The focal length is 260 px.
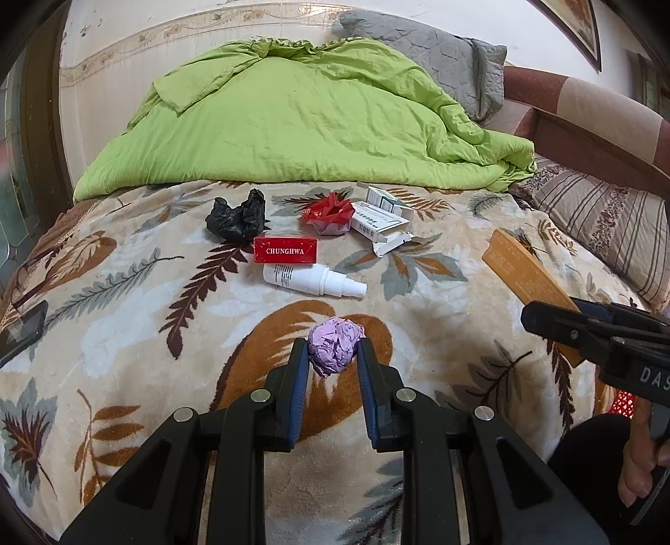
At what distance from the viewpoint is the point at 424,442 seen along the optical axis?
0.057m

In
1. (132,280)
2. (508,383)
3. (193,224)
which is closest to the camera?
(508,383)

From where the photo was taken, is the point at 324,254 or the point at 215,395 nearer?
the point at 215,395

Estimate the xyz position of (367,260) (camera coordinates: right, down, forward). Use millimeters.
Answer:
(40, -21, 295)

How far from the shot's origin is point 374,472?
120 mm

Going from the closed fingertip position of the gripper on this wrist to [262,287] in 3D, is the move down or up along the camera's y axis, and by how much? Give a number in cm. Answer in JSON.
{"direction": "up", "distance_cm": 2.7}

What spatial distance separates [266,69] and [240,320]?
652mm

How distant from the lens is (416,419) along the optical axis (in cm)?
6.6

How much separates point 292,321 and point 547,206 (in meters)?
0.711

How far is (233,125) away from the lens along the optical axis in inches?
17.82

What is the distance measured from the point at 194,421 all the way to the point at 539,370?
0.862 feet

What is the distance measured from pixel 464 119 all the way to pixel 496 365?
2.393 ft

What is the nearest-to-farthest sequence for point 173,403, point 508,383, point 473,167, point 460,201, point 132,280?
point 173,403 → point 508,383 → point 132,280 → point 460,201 → point 473,167

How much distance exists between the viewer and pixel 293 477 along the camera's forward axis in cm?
11.5

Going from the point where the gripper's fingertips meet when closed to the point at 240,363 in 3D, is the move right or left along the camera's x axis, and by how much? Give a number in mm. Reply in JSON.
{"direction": "left", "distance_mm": 68}

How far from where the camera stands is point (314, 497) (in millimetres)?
107

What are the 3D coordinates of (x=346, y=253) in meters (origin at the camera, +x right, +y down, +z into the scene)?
(0.015, -0.031, 0.305)

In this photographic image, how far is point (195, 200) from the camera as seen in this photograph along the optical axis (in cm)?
39.9

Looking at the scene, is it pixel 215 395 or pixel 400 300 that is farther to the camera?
pixel 400 300

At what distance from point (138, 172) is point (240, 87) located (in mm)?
308

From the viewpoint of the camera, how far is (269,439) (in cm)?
6.6

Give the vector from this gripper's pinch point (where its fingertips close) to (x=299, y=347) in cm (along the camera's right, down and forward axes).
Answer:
(-1.5, -0.4, -2.0)

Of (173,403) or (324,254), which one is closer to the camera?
(173,403)

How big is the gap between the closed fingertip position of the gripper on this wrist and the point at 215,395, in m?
0.094

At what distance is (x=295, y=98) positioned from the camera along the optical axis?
0.503 m

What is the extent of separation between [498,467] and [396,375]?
5.4 cm

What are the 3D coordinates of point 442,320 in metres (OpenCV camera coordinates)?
(0.101, 0.039, 0.221)
